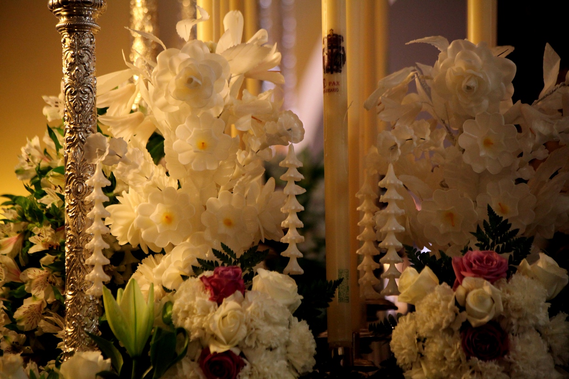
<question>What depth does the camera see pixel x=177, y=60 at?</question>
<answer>99.1 centimeters</answer>
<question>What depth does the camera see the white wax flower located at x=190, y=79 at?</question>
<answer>97.6 centimeters</answer>
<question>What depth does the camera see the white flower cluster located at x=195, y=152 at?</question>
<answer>101.1 centimeters</answer>
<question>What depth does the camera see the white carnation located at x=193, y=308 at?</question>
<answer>88.7 centimeters</answer>
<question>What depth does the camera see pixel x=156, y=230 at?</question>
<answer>103.4 centimeters</answer>
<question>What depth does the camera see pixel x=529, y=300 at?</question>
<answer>87.7 centimeters</answer>
